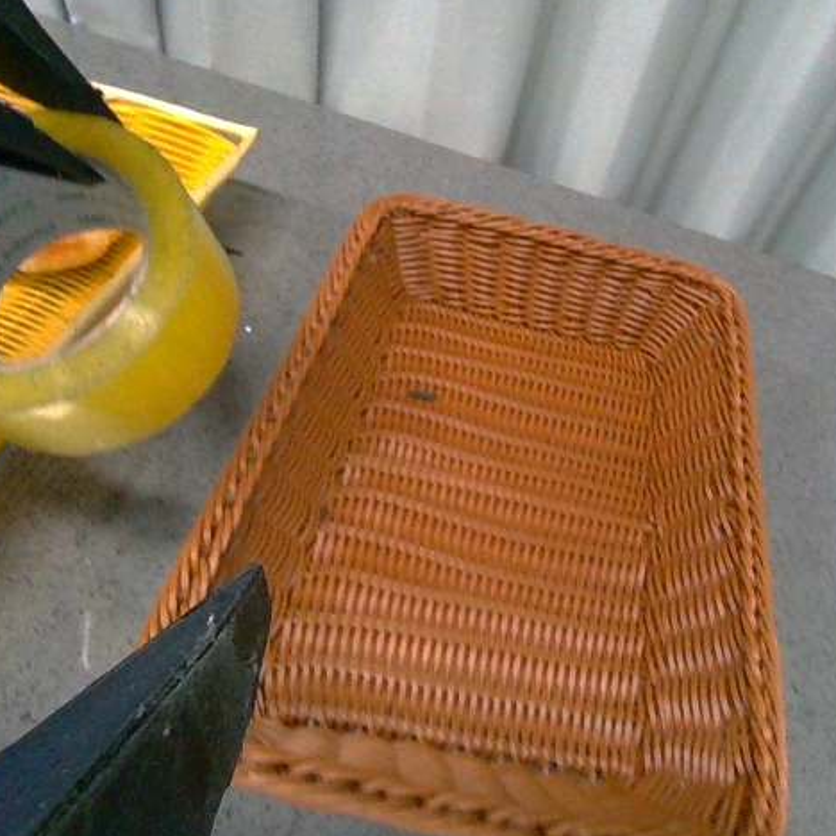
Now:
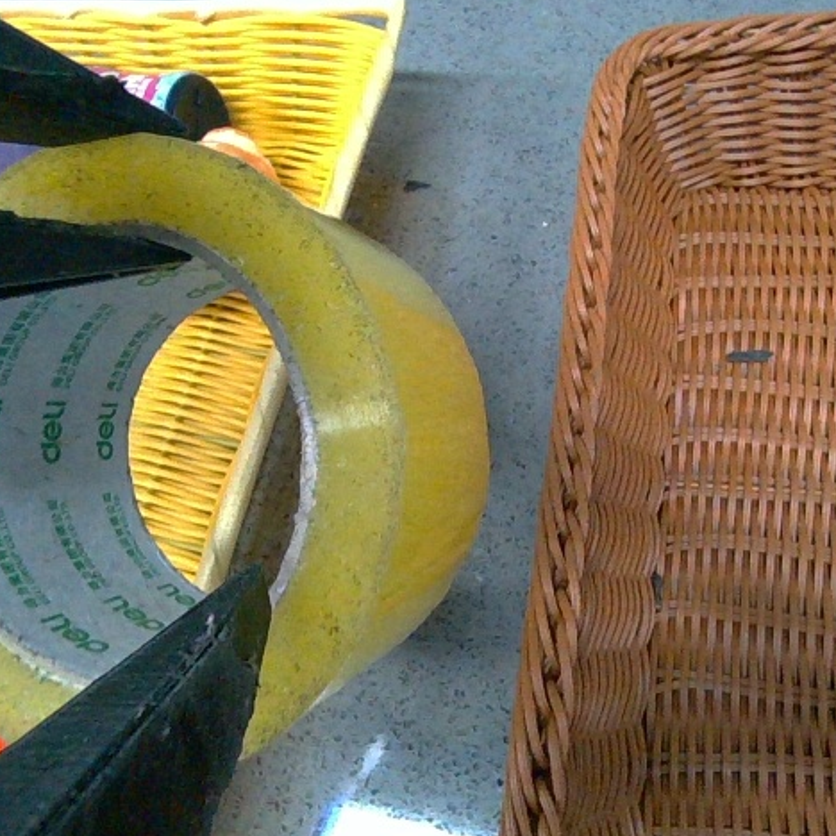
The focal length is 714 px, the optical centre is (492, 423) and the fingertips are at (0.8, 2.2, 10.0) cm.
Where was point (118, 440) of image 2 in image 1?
out of view
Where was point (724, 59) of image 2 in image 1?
[444, 223]
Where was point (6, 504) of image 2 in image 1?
out of view
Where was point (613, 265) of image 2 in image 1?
[342, 306]
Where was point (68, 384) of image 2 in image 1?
out of view
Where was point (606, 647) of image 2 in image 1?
[274, 521]
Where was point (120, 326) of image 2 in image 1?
[31, 221]
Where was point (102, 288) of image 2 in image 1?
[37, 187]
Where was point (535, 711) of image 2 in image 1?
[210, 525]
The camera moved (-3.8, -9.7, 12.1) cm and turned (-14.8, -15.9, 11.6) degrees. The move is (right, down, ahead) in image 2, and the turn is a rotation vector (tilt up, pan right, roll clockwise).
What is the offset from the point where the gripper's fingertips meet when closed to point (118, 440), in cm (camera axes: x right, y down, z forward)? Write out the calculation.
Match in image 1: out of view, so can't triangulate
Depth: about 17.1 cm
Right of the camera = (x - centre x) * depth / focal length = (118 - 492) * 17.1 / 714 = -9.0 cm
Down from the camera = (y - centre y) * depth / focal length = (440 - 423) * 17.1 / 714 = 0.4 cm
Offset = (right, down, depth) - fingertips = (-9.0, 0.4, 17.1) - (0.8, 2.2, 10.0) = (-9.8, -1.8, 7.1) cm
Would closing now pinch that exact spot? no
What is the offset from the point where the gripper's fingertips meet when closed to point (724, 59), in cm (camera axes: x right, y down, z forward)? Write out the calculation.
Match in image 1: (444, 223)
Lens distortion: small
Without the rotation = (444, 223) rotated by (14.8, 15.9, -11.6) degrees = (585, -6)
Disparity in x = 585 - 724 = -139 px
Pixels from centre = 585 - 492 = 93 px
Depth = (focal length * move right - pixels from centre * move ahead) / disparity = (714 * (-3.8) - 93 * 12.1) / (-139) = (-2713.2 - 1125.3) / (-139) = -3838.5 / (-139) = 27.6 cm
Right of the camera: about 9.1 cm
Down from the camera: about -14.2 cm
Offset = (right, down, depth) - fingertips = (9.1, -14.2, 27.6) - (0.8, 2.2, 10.0) = (8.3, -16.4, 17.6) cm
Would closing now pinch that exact spot? no
